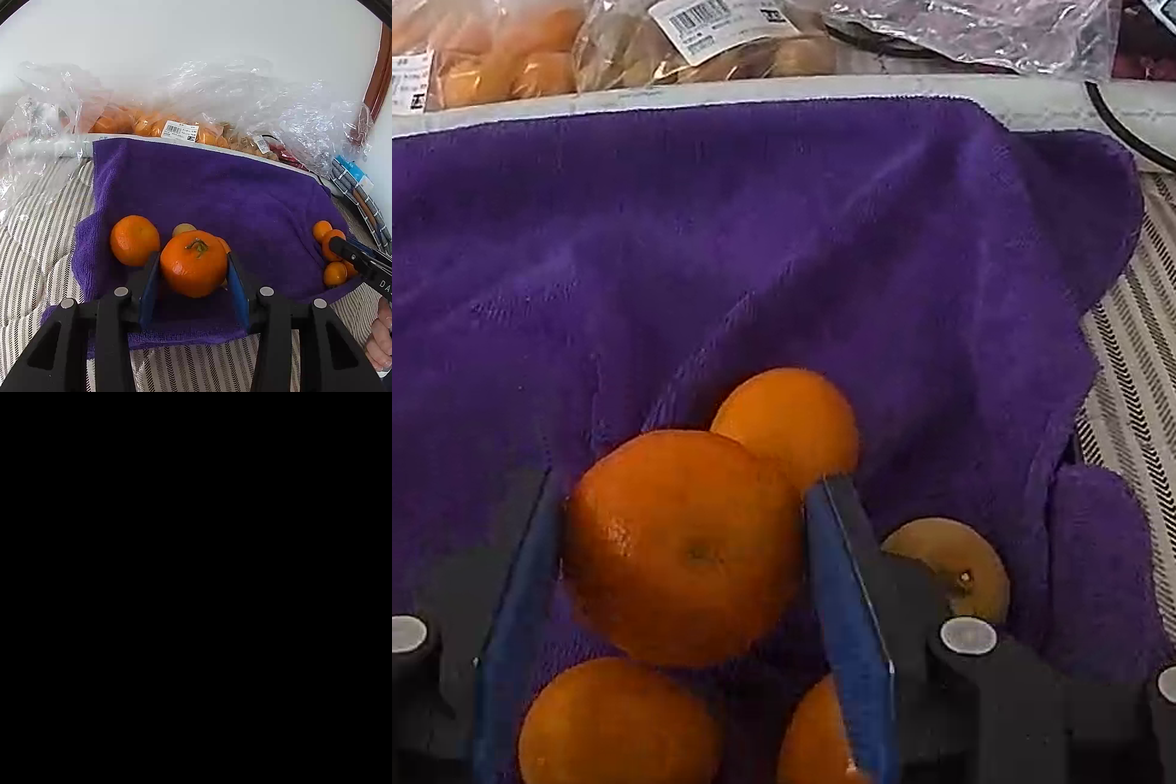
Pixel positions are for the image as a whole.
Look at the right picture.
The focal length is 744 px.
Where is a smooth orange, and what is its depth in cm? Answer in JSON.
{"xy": [684, 544], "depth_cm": 10.8}
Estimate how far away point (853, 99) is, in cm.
22.0
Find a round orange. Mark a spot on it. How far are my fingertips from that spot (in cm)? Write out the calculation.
Where the fingertips would meet: pixel (688, 507), depth ~ 12.9 cm
Round orange: pixel (788, 421), depth ~ 14.3 cm
Forward = object depth - fingertip depth = 14.3 - 12.9 = 1.4 cm
Right of the fingertips ~ 2.0 cm
Down from the fingertips ~ -1.4 cm
Distance = sqrt(forward**2 + right**2 + down**2) = sqrt(1.4**2 + 2.0**2 + (-1.4)**2) = 2.8 cm
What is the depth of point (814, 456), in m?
0.139
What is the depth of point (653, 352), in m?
0.189
